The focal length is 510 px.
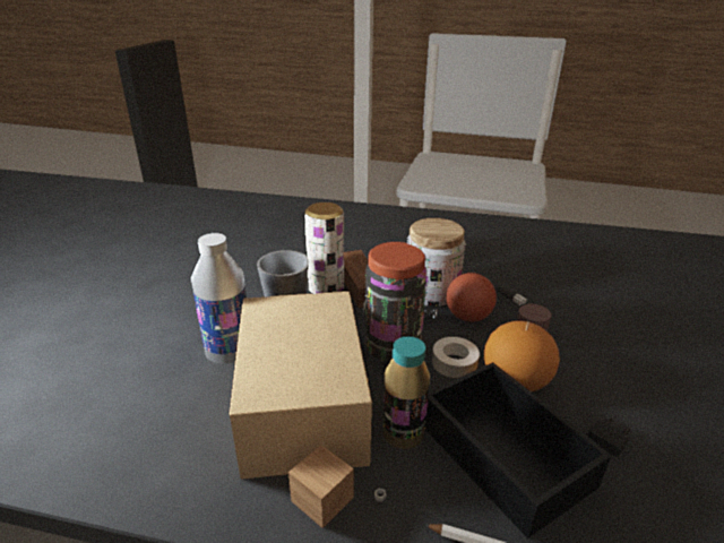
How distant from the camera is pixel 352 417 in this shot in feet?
1.54

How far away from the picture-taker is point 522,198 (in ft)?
4.88

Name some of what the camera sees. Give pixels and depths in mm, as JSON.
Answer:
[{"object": "tray", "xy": [517, 445], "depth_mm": 527}, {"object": "box", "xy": [299, 384], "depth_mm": 482}, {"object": "ball", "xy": [471, 296], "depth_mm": 676}]

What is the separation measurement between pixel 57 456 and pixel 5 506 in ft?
0.19

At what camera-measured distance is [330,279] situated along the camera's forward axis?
0.75 metres

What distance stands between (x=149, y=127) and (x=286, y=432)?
1974 mm

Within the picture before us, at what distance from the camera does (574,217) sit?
8.159ft

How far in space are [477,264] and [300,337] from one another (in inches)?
16.36

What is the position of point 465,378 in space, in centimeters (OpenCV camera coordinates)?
(11.1, 11.5, 55.1)

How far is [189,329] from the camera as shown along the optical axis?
69.4 centimetres

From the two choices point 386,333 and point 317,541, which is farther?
point 386,333

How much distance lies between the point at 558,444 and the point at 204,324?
411mm

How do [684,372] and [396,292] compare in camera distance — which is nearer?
[396,292]

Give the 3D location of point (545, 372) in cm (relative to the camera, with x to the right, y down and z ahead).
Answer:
(20.0, 11.0, 55.8)

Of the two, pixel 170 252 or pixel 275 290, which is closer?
pixel 275 290

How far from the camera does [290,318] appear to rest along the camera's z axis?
572 mm

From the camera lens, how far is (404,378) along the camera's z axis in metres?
0.48

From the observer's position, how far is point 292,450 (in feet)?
1.58
